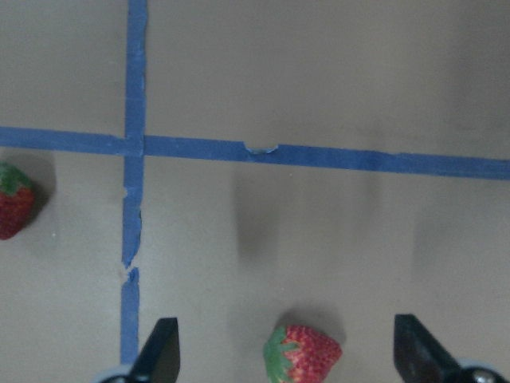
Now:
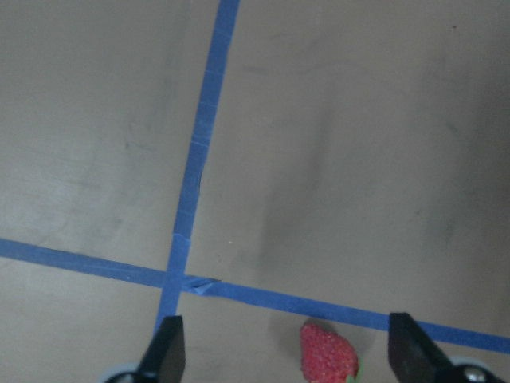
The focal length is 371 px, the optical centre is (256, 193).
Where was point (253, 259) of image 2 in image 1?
out of view
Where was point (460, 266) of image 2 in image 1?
out of view
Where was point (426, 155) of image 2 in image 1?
out of view
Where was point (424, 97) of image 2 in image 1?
out of view
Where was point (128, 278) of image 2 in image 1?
out of view
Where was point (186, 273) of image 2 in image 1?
out of view
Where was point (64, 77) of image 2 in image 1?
out of view
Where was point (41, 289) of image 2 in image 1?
[482, 208]
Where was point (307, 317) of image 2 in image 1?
out of view
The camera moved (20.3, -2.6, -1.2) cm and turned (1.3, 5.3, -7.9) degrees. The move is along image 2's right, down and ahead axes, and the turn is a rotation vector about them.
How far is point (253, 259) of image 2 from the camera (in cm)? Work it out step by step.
Match in image 1: out of view, so can't triangulate
Depth ~ 19.8 cm
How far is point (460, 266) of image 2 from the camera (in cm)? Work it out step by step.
Match in image 1: out of view, so can't triangulate
Depth ~ 20.3 cm
